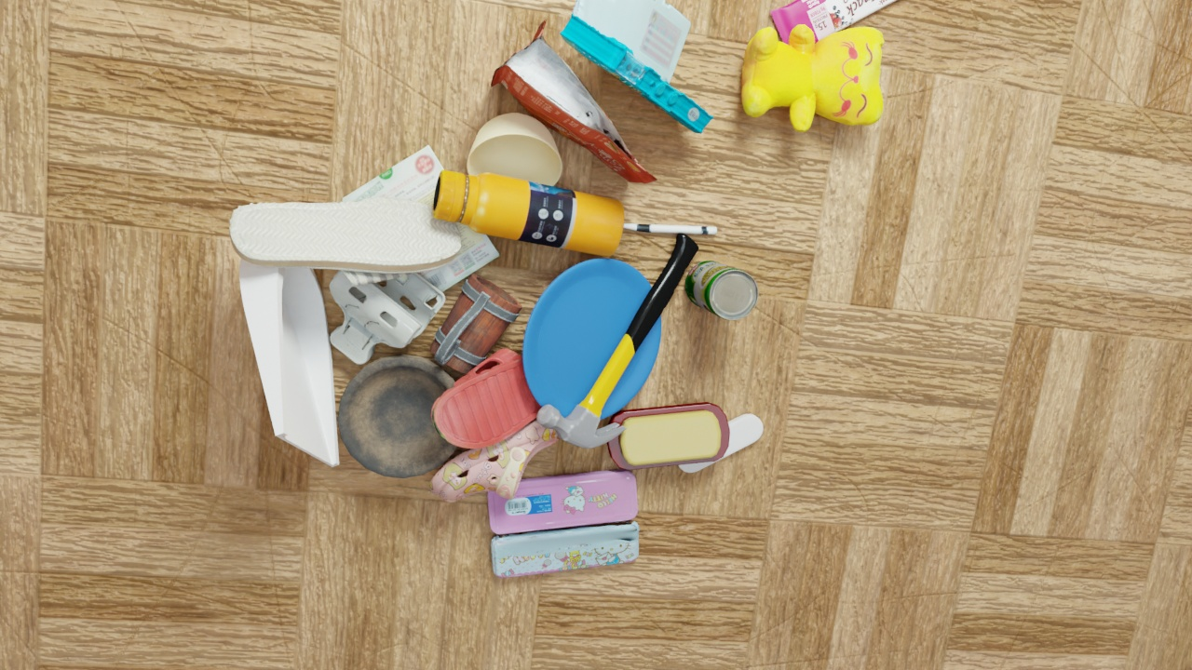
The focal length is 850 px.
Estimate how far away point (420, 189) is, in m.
1.095
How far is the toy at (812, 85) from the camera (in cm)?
112.3
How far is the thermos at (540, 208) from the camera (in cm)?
108.0
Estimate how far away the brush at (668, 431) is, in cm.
119.7
